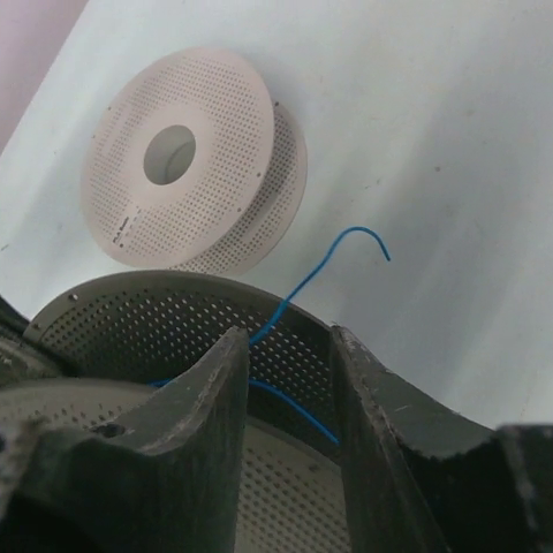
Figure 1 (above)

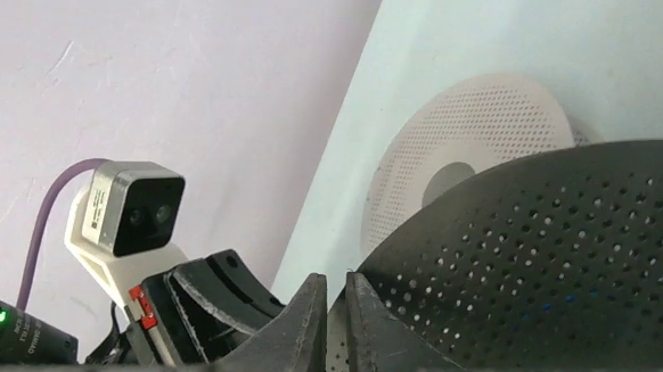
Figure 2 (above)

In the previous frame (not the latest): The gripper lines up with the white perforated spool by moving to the left.
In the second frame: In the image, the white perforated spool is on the right.
